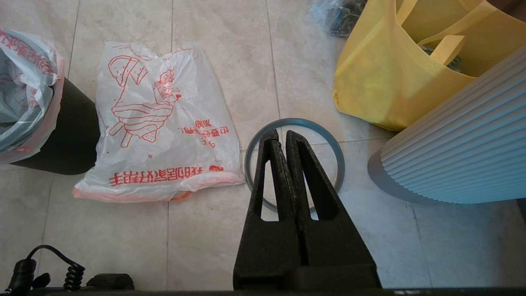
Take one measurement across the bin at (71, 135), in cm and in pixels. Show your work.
Real size ≈ 19.0 cm
Opposite edges: (49, 171), (92, 102)
Size in pixels = √((92 − 49)² + (171 − 102)²) = 81 px
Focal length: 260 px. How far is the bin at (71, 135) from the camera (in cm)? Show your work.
Distance = focal length × real size ÷ size in pixels = 260 × 19.0 ÷ 81 = 61.0 cm
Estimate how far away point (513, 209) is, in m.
0.668
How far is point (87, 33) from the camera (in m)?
0.821
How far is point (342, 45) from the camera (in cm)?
80.4
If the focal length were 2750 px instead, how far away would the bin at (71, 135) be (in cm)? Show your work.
Distance = focal length × real size ÷ size in pixels = 2750 × 19.0 ÷ 81 = 645.1 cm
